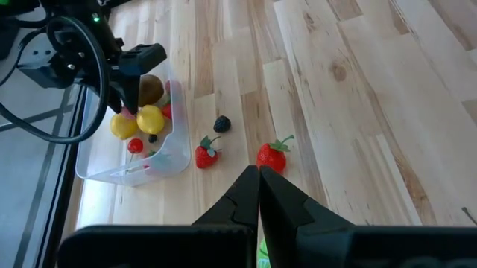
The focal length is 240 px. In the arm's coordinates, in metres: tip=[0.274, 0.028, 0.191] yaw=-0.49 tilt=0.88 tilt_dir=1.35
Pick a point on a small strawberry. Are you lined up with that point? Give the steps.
Small strawberry: at (270, 157)
Going straight down, the gripper lands at: (303, 229)
Offset right in the picture ≈ -0.027 m
Offset up in the picture ≈ 0.080 m
Picture right, in the arm's axes = (cos(yaw), sin(yaw)) = (cos(-0.49), sin(-0.49)) = (0.882, -0.471)
Picture up, in the arm's axes = (-sin(yaw), cos(yaw)) = (0.471, 0.882)
Move = offset right * picture right + offset up * picture up = -0.027 * (0.882, -0.471) + 0.080 * (0.471, 0.882) = (0.014, 0.083) m
Target = tip + move = (0.274, 0.028) + (0.014, 0.083) = (0.288, 0.111) m
Length of the move = sqrt(0.014^2 + 0.083^2) = 0.084 m
Lined up (within 0.02 m)? 0.084 >= 0.02, so no
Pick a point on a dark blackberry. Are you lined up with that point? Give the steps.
Dark blackberry: at (222, 125)
Going straight down, the gripper lands at: (303, 229)
Offset right in the picture ≈ -0.097 m
Offset up in the picture ≈ 0.144 m
Picture right, in the arm's axes = (cos(yaw), sin(yaw)) = (cos(-0.49), sin(-0.49)) = (0.882, -0.471)
Picture up, in the arm's axes = (-sin(yaw), cos(yaw)) = (0.471, 0.882)
Move = offset right * picture right + offset up * picture up = -0.097 * (0.882, -0.471) + 0.144 * (0.471, 0.882) = (-0.018, 0.173) m
Target = tip + move = (0.274, 0.028) + (-0.018, 0.173) = (0.256, 0.201) m
Length of the move = sqrt((-0.018)^2 + 0.173^2) = 0.174 m
Lined up (within 0.02 m)? 0.174 >= 0.02, so no
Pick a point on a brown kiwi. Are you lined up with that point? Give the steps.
Brown kiwi: at (151, 88)
Going straight down, the gripper lands at: (303, 229)
Offset right in the picture ≈ -0.213 m
Offset up in the picture ≈ 0.219 m
Picture right, in the arm's axes = (cos(yaw), sin(yaw)) = (cos(-0.49), sin(-0.49)) = (0.882, -0.471)
Picture up, in the arm's axes = (-sin(yaw), cos(yaw)) = (0.471, 0.882)
Move = offset right * picture right + offset up * picture up = -0.213 * (0.882, -0.471) + 0.219 * (0.471, 0.882) = (-0.085, 0.293) m
Target = tip + move = (0.274, 0.028) + (-0.085, 0.293) = (0.189, 0.321) m
Length of the move = sqrt((-0.085)^2 + 0.293^2) = 0.305 m
Lined up (within 0.02 m)? 0.305 >= 0.02, so no
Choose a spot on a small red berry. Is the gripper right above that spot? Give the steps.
Small red berry: at (135, 145)
Going straight down, the gripper lands at: (303, 229)
Offset right in the picture ≈ -0.246 m
Offset up in the picture ≈ 0.133 m
Picture right, in the arm's axes = (cos(yaw), sin(yaw)) = (cos(-0.49), sin(-0.49)) = (0.882, -0.471)
Picture up, in the arm's axes = (-sin(yaw), cos(yaw)) = (0.471, 0.882)
Move = offset right * picture right + offset up * picture up = -0.246 * (0.882, -0.471) + 0.133 * (0.471, 0.882) = (-0.154, 0.233) m
Target = tip + move = (0.274, 0.028) + (-0.154, 0.233) = (0.120, 0.261) m
Length of the move = sqrt((-0.154)^2 + 0.233^2) = 0.279 m
Lined up (within 0.02 m)? 0.279 >= 0.02, so no
